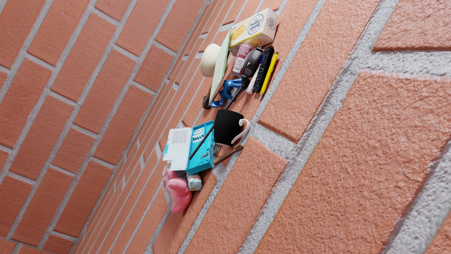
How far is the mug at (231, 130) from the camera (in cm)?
97.2
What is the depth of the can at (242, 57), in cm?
114.7
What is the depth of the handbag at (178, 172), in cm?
132.1
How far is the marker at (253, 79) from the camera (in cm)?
104.7
